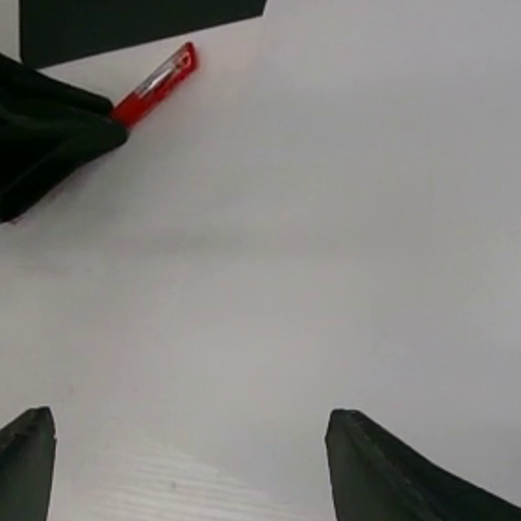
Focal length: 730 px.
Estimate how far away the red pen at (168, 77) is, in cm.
36.1
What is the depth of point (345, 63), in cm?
32.0
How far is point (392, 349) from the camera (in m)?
0.307
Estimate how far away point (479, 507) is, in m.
0.092
